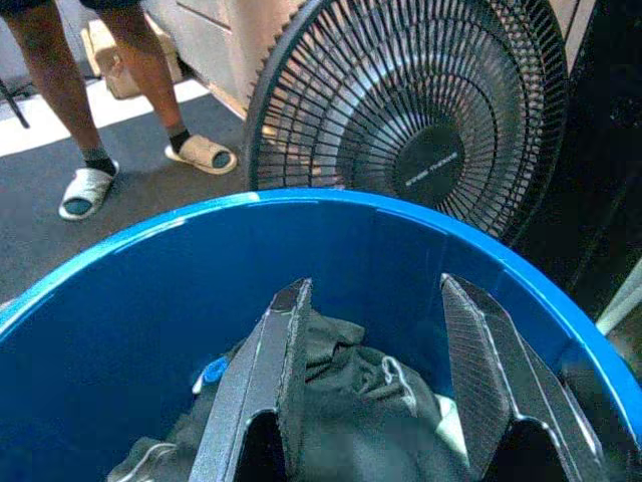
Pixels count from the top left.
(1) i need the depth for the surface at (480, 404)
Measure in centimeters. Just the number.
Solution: 8.0
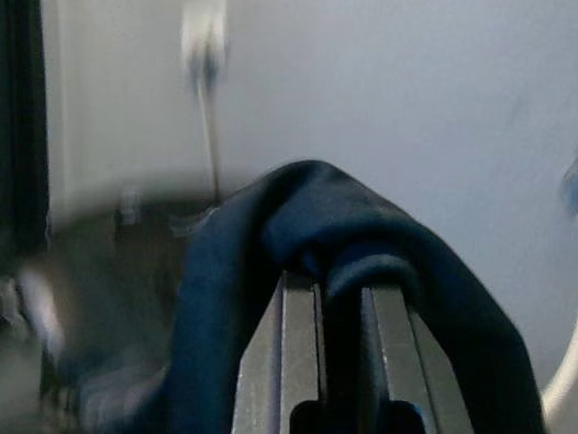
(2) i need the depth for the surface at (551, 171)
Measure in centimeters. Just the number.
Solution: 39.4
